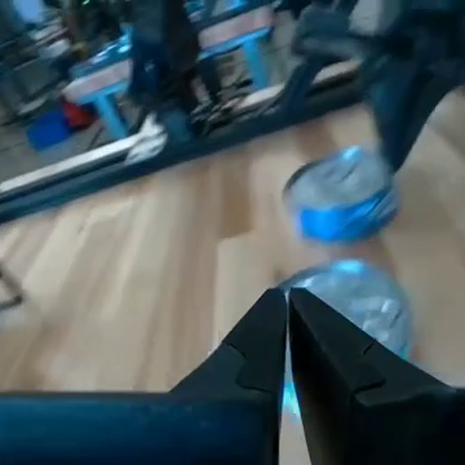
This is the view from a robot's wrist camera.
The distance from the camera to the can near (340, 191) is 32.3cm.
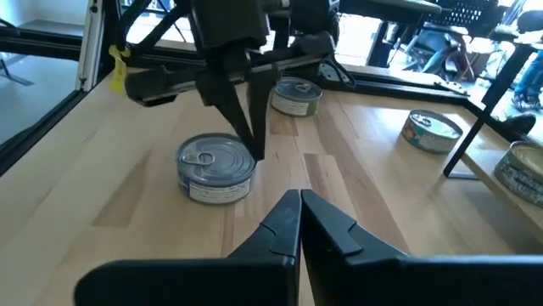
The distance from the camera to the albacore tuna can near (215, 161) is 27.9cm.
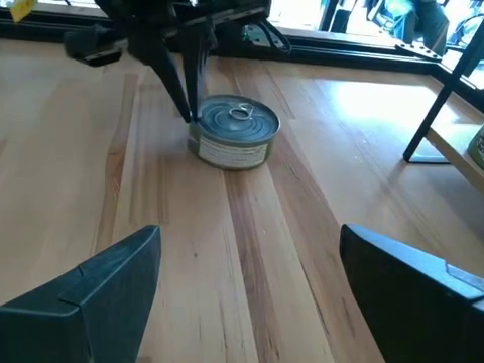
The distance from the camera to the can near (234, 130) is 29.7cm.
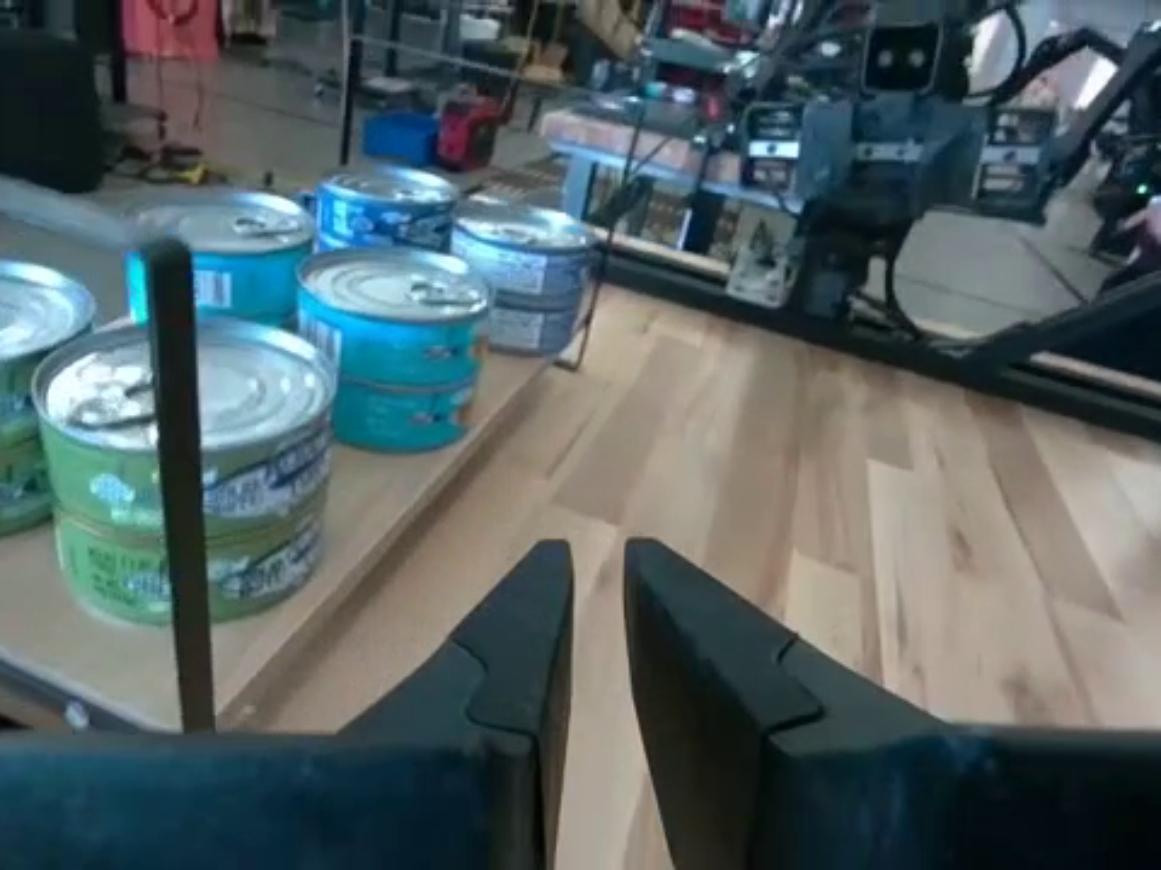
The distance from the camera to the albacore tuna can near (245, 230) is 36.6cm.
